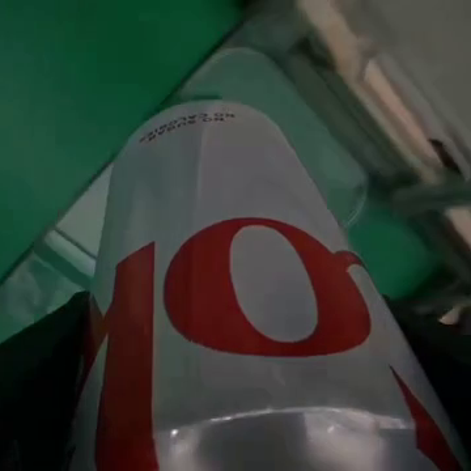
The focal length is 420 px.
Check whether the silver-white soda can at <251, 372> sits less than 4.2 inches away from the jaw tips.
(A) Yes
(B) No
A
